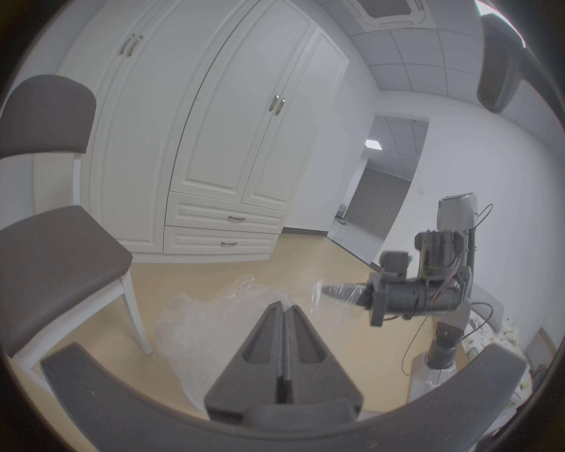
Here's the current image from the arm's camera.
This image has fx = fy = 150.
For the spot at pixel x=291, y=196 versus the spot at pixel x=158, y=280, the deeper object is the spot at pixel x=291, y=196.
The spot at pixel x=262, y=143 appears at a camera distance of 78.5 cm.
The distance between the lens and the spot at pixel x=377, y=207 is 517.4 cm.
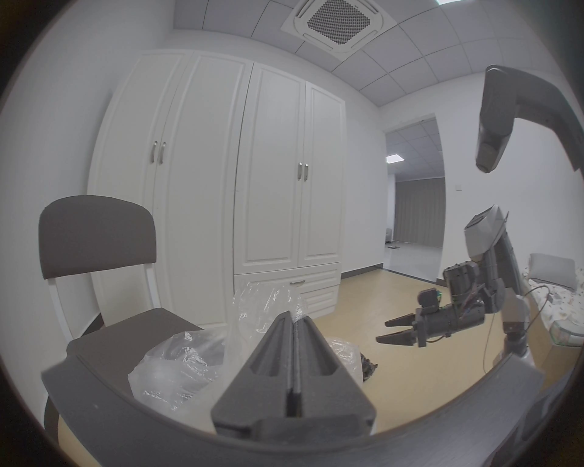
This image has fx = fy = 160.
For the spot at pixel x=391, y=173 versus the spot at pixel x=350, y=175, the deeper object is the spot at pixel x=391, y=173.
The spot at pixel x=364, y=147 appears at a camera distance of 200.8 cm.
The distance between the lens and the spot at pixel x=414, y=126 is 237.8 cm.
